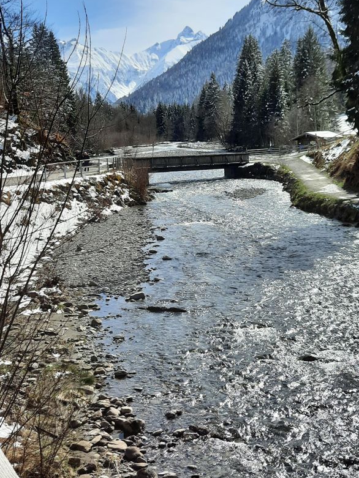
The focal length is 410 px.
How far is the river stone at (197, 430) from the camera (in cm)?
558.2
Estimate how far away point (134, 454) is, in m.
4.977
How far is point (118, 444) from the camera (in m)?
5.078
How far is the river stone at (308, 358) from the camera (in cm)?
737.5
